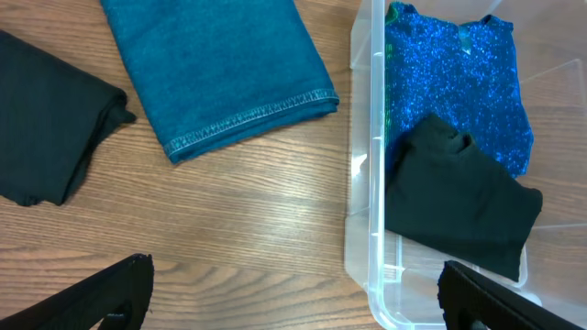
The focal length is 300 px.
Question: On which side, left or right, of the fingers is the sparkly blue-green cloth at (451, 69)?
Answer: right

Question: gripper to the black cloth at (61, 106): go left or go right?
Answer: left

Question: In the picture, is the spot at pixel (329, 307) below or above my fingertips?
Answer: Below

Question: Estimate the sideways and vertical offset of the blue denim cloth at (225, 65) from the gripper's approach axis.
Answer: Left by 3.1in and up by 1.0in

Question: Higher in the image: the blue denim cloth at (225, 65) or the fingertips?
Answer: The blue denim cloth at (225, 65)

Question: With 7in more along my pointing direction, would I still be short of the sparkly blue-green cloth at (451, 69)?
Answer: Yes

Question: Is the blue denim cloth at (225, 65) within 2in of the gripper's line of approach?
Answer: No

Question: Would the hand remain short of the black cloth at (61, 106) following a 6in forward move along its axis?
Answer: Yes

